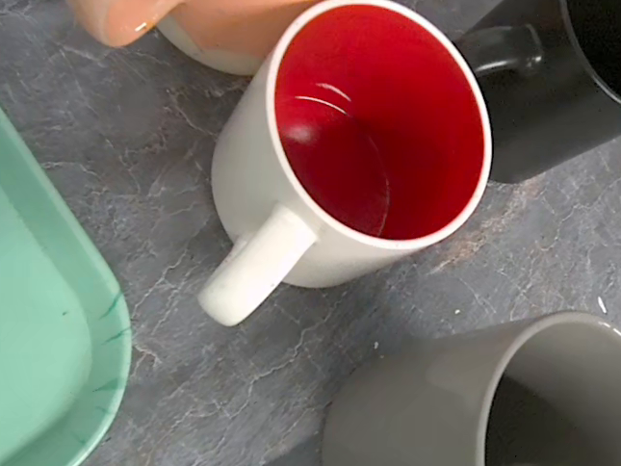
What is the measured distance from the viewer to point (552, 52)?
0.243 metres

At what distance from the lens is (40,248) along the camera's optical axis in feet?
0.800

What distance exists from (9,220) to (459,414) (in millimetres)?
165

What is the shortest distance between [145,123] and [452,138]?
0.395ft

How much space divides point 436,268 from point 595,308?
10.3 cm

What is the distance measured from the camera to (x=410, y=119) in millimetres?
260

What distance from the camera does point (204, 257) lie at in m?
0.266

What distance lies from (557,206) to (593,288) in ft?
0.155

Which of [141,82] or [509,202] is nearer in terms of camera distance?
[141,82]

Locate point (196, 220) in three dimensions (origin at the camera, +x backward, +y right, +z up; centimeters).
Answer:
(-26.9, -4.2, 0.4)

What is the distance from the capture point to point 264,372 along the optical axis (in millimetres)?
265

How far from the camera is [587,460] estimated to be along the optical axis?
21.7 centimetres

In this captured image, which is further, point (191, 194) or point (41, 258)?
point (191, 194)

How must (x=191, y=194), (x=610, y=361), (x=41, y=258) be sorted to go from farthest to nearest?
(x=191, y=194) > (x=41, y=258) > (x=610, y=361)

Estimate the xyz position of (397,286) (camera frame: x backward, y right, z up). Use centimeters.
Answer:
(-29.4, 4.2, -2.3)

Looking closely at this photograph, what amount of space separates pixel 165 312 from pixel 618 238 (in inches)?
9.99

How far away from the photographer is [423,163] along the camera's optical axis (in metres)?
0.258

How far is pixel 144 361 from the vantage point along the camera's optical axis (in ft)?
0.823

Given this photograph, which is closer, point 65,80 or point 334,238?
point 334,238

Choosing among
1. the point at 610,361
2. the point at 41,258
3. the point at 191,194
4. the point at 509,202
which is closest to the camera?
the point at 610,361

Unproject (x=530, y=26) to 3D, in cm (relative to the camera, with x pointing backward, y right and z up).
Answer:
(-24.9, 9.0, 7.8)

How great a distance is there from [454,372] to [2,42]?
19.6cm

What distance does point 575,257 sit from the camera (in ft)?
1.107
